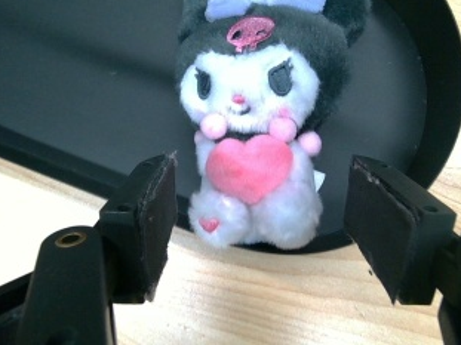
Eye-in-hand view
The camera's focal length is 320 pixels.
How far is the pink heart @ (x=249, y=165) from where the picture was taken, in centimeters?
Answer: 11.3
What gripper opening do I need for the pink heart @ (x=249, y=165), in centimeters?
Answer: 2.7
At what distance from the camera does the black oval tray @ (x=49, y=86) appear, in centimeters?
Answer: 17.4
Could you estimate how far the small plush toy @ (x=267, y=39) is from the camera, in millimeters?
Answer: 121
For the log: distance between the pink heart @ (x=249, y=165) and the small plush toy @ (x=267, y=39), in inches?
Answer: 1.9
